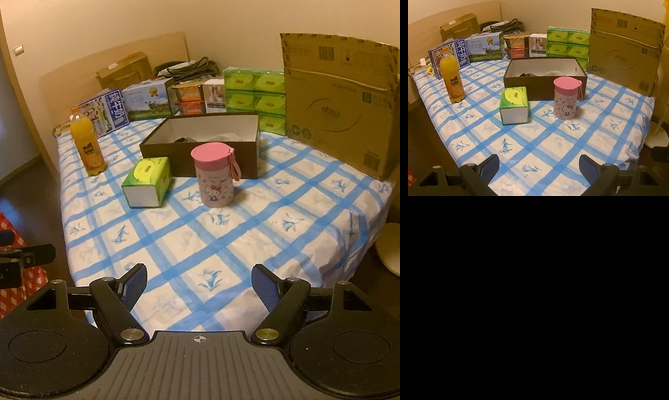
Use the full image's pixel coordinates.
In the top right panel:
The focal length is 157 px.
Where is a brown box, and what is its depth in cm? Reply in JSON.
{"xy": [543, 85], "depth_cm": 62.0}
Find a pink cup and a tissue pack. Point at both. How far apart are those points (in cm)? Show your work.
Pink cup: pixel (566, 100), depth ≈ 52.8 cm
Tissue pack: pixel (513, 105), depth ≈ 51.9 cm
Offset across the image ≈ 17.8 cm
Depth offset = 52.8 - 51.9 = 0.9 cm
Straight-line distance = √(offset across the image² + depth offset²) = √(17.8² + 0.9²) = 17.8 cm
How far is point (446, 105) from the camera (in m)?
0.673
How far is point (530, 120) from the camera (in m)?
0.580
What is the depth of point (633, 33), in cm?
56.5
